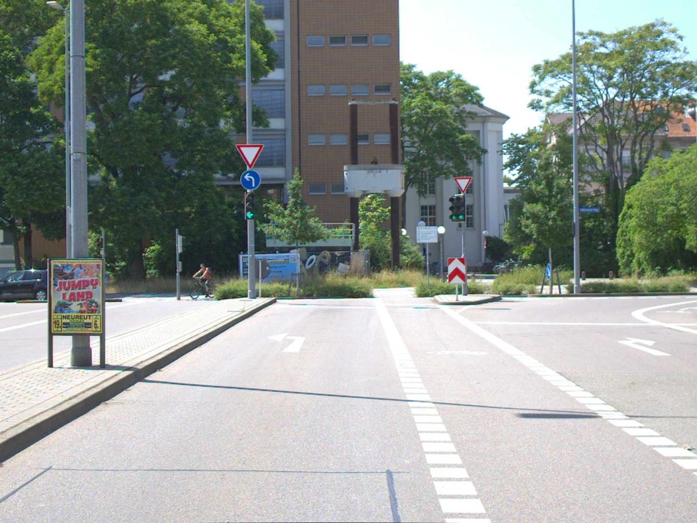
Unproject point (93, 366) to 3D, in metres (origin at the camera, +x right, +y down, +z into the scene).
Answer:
(-2.98, 1.22, 17.40)

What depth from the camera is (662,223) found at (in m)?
75.7

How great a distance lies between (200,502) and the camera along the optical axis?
9221 millimetres

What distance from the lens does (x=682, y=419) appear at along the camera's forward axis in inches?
564

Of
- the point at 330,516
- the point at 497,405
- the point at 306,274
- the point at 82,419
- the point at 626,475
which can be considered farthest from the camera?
the point at 306,274

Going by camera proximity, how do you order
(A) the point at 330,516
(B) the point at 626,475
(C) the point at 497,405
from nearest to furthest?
(A) the point at 330,516 → (B) the point at 626,475 → (C) the point at 497,405

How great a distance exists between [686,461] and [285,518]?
13.1 ft

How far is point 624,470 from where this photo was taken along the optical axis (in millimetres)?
10817

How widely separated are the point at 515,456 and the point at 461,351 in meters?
12.0

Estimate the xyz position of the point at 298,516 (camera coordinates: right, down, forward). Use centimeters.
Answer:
(-29, 148, 873)

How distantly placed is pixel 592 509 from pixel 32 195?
238ft

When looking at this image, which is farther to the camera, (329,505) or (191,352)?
(191,352)

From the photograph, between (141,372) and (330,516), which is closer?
(330,516)

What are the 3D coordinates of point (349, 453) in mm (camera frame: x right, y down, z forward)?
(7, 1468, 11491)

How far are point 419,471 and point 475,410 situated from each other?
4.43m

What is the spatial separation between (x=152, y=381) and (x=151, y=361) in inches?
54.7

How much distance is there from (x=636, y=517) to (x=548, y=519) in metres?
0.50

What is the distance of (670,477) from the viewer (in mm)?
10525

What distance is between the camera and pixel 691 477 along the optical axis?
34.4 feet

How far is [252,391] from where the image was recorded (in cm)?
1646

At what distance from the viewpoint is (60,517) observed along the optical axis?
28.2 feet

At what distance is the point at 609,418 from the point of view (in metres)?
14.4

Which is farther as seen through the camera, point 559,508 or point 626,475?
point 626,475
